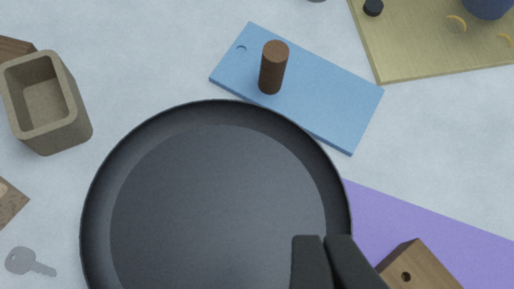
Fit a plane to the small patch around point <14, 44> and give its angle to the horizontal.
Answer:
roughly 0 deg
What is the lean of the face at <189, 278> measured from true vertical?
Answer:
roughly 90 deg
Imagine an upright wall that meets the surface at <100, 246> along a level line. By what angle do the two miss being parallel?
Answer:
roughly 62 deg
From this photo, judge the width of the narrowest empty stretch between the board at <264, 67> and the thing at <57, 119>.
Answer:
roughly 115 millimeters
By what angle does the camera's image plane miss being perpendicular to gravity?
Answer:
roughly 22 deg
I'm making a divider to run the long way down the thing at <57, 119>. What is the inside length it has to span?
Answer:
roughly 64 millimeters
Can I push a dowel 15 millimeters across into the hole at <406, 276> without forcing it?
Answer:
no
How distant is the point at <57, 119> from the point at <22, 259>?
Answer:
roughly 121 millimeters
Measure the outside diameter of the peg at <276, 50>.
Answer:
roughly 23 millimeters
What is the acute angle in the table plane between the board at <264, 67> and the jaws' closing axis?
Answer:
roughly 30 deg
